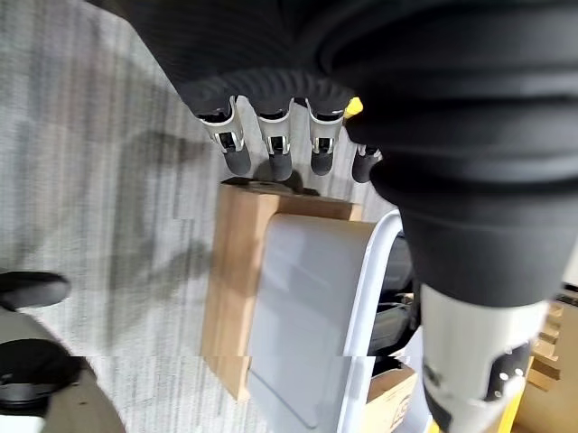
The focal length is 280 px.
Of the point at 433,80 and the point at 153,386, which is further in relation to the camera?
the point at 153,386

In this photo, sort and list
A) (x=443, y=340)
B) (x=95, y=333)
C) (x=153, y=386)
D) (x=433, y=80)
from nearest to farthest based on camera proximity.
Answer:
(x=433, y=80)
(x=443, y=340)
(x=95, y=333)
(x=153, y=386)

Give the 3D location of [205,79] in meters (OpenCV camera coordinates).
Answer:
(-0.026, -0.044, 0.081)

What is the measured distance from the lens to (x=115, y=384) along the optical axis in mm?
647

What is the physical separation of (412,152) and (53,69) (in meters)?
0.645

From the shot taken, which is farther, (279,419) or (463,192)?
(279,419)

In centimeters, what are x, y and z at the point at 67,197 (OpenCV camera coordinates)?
(-41.7, -6.6, 51.8)

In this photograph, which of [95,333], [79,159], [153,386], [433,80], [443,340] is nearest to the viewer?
[433,80]

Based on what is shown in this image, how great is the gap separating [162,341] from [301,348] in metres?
0.441

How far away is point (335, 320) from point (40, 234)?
0.541 meters

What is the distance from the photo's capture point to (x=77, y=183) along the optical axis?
0.523m

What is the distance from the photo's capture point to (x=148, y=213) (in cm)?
60.3

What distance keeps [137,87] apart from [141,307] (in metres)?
0.459

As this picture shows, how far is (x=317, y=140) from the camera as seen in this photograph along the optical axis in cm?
15.9

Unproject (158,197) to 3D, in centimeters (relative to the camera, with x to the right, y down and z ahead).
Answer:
(-29.3, -7.7, 60.8)

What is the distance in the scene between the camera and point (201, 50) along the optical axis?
7.0 centimetres

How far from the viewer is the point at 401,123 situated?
56 millimetres

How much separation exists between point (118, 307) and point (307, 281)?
45.1 centimetres

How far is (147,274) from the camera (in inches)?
24.93

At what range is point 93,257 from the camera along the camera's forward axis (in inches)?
22.25

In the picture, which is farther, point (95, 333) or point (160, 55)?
point (95, 333)

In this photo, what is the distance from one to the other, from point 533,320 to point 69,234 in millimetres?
671

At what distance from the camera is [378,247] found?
31.9 centimetres
